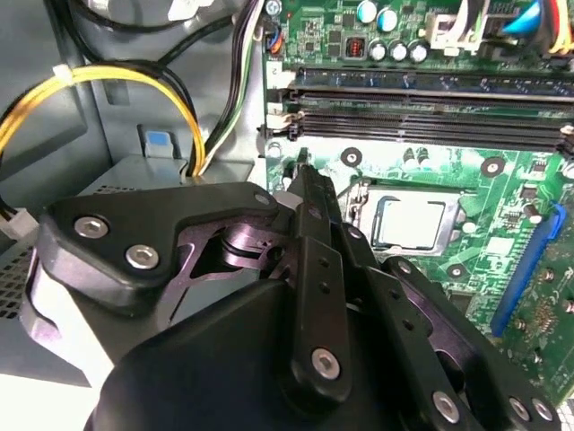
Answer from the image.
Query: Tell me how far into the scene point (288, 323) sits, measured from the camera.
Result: about 0.07 m
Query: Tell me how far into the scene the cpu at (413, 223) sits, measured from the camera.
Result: about 0.21 m
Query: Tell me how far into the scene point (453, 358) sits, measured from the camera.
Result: about 0.10 m
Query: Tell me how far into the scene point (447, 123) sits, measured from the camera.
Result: about 0.18 m
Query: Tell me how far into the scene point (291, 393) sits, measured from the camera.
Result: about 0.06 m
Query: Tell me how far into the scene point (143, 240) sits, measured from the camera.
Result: about 0.07 m
